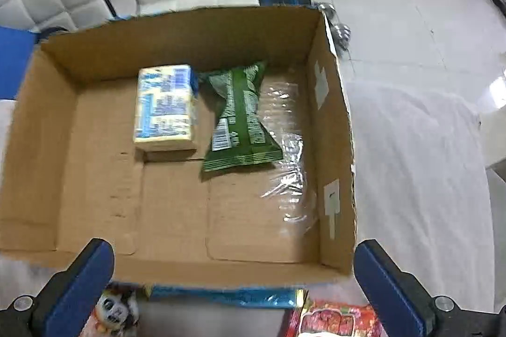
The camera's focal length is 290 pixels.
Prompt: Which way, left or right in the image, would the red candy packet at <334, 332> be shoved if the yellow pack at <166, 108> were pushed straight into it?
Response: Right.

Prompt: Suppose you trimmed away the right half of the picture. Would most of the open cardboard box at <105, 169> remain?
Response: Yes.

Prompt: If I flick the open cardboard box at <105, 169> sideways toward whichever left-or-right border of the image is farthest, does it go left or right?
Response: Right.

Prompt: Moving the center of a region of interest from the orange panda packet at <110, 318> over to the blue wrapper at <226, 295>, is the horizontal move to the left or right?
Response: Right.

Prompt: Is the orange panda packet at <110, 318> closer to the right or left edge of the photo?
Response: Left.

Prompt: After turning the printed photo 360 degrees, which side of the yellow pack at <166, 108> is the red candy packet at <334, 332> on, left or right?
Response: Right.

